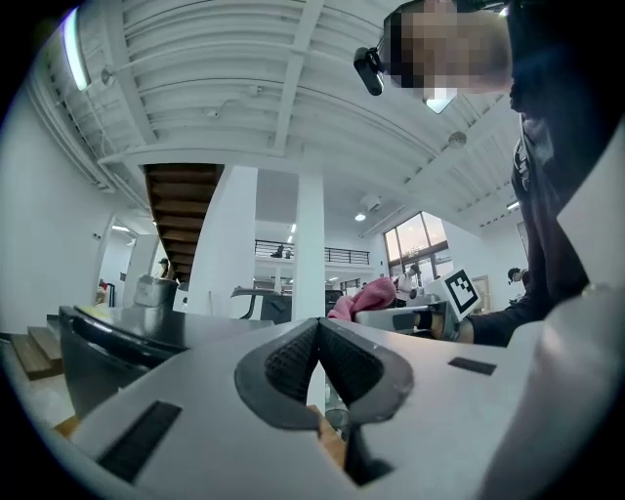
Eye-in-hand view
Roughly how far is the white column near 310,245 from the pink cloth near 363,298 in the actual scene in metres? Approximately 1.01 metres.
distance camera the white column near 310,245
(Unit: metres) Roughly 1.19 metres from the viewpoint.
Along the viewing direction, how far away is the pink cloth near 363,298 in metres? 0.19 metres from the camera.
